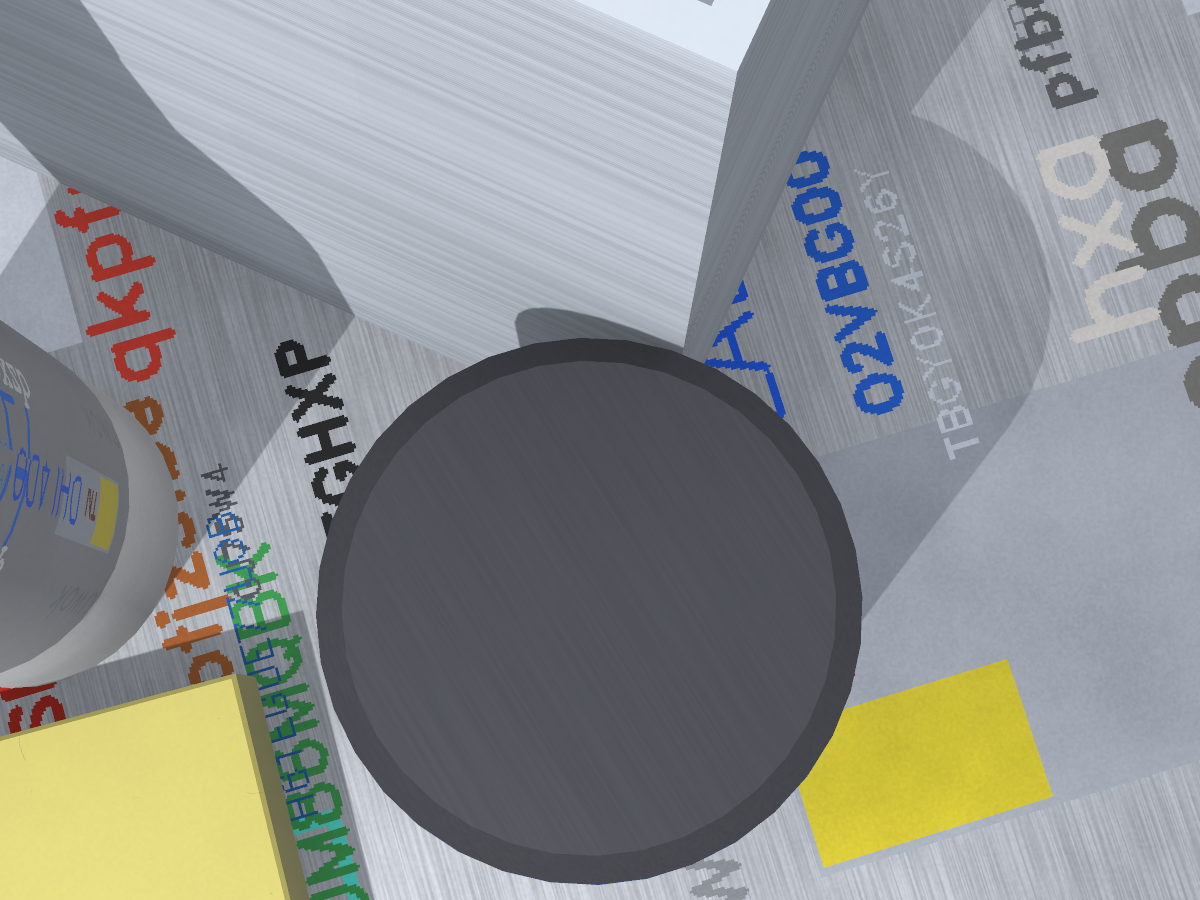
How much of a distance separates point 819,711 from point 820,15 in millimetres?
90

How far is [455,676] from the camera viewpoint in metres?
0.266

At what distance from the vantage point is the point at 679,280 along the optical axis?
0.792 feet

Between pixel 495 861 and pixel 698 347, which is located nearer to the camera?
pixel 495 861

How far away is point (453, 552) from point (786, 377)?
13.1cm

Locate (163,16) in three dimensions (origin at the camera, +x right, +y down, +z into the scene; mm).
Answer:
(-50, -50, 229)

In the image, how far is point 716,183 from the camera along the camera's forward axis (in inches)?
7.79

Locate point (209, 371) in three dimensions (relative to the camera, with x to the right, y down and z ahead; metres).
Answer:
(-0.075, -0.015, 0.384)

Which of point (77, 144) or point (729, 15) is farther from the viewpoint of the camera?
point (77, 144)

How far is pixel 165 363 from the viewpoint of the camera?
384mm

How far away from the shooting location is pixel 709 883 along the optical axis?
37.0cm

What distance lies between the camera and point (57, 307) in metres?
0.386

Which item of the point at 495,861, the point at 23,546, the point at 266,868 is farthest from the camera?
the point at 266,868

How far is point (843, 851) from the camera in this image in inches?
14.59

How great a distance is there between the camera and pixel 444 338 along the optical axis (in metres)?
0.364

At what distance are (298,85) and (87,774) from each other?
0.539 feet

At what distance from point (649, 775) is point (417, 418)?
2.25 inches
